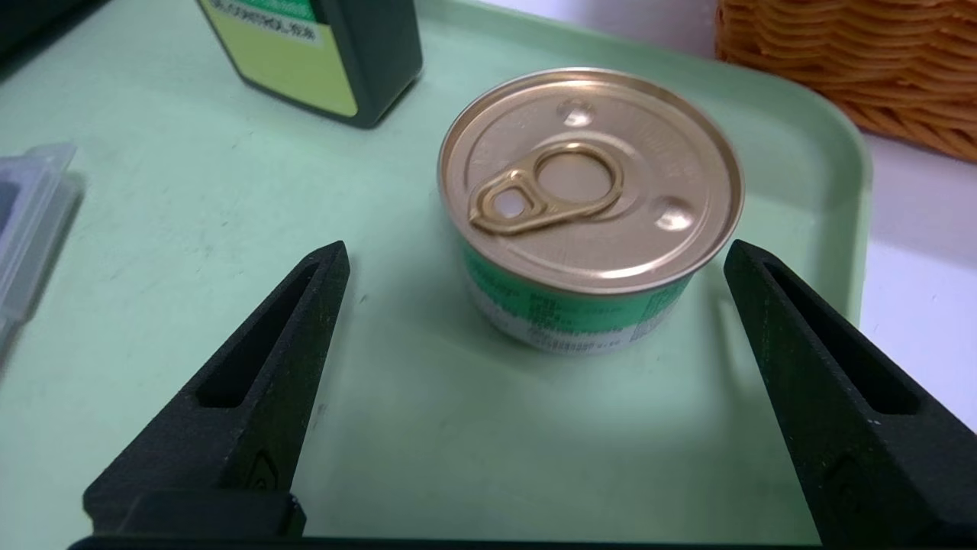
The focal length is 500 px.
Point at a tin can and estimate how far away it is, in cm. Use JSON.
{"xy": [591, 180], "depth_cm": 11.3}
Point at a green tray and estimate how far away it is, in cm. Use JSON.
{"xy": [483, 440], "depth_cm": 11.8}
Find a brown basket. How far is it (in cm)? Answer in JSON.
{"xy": [880, 52], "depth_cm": 14.7}
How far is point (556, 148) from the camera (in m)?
0.115
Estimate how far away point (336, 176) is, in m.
0.163
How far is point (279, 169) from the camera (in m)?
0.165
